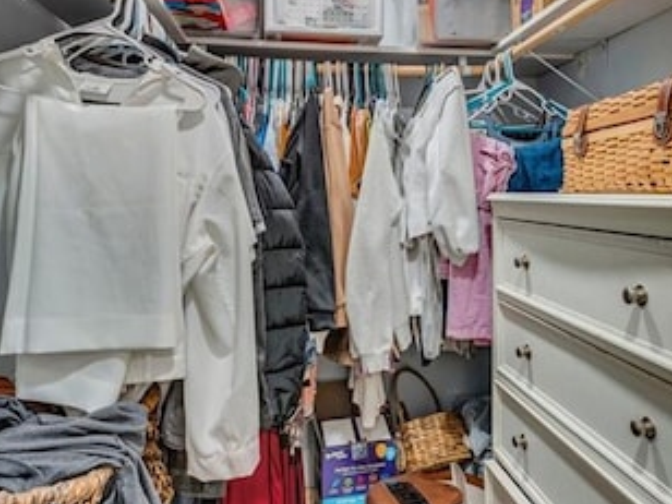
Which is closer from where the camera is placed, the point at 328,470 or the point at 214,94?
the point at 214,94

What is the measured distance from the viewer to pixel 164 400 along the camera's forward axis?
113 cm

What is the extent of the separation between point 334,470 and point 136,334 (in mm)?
1167

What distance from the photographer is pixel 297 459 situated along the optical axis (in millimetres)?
1886

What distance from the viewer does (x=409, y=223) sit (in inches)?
63.4

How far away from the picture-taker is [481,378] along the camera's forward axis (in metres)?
2.18

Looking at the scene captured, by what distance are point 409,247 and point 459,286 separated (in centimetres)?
20

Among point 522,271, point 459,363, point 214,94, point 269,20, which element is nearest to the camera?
point 214,94

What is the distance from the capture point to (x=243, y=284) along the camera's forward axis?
1.10 meters

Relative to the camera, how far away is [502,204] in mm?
1382

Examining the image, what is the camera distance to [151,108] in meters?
0.96

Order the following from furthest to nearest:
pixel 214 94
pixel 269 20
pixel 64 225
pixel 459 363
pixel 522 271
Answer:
pixel 459 363
pixel 269 20
pixel 522 271
pixel 214 94
pixel 64 225

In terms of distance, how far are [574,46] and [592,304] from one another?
1.09 m

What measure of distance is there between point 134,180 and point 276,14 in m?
0.94

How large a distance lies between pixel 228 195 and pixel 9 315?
413 mm

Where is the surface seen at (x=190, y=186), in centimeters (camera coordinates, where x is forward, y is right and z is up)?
(105, -28, 14)

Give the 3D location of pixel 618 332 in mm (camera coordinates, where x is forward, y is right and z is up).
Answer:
(934, 511, -138)

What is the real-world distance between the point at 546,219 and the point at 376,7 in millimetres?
942

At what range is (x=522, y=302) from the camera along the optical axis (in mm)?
1284

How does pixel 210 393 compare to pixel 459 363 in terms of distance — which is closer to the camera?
pixel 210 393

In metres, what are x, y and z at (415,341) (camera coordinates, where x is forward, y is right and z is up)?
(1.90, 0.29, -0.30)

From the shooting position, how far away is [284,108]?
1.68 m

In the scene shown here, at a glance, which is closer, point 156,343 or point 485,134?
point 156,343
